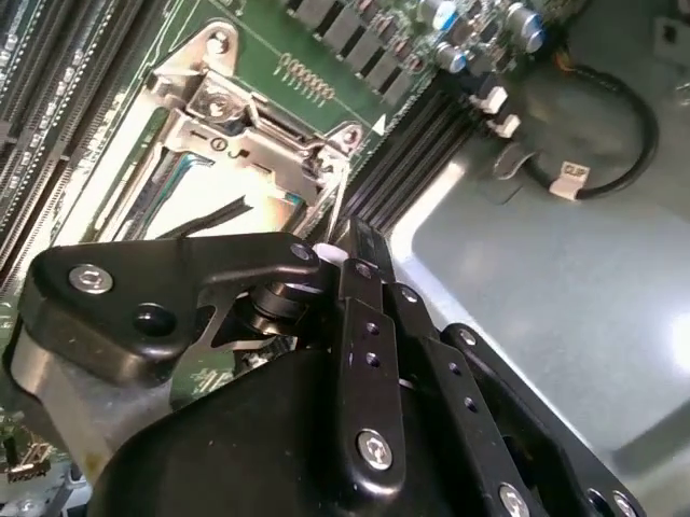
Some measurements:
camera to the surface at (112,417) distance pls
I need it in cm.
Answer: 6.3cm
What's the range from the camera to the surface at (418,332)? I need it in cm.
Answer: 10.5cm
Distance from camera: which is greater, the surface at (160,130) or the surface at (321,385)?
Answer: the surface at (160,130)
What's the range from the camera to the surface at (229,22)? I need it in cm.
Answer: 9.9cm
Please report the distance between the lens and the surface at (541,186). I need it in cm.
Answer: 17.2cm
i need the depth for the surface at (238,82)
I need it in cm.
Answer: 11.0cm
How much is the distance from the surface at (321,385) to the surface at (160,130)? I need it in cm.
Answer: 7.5cm
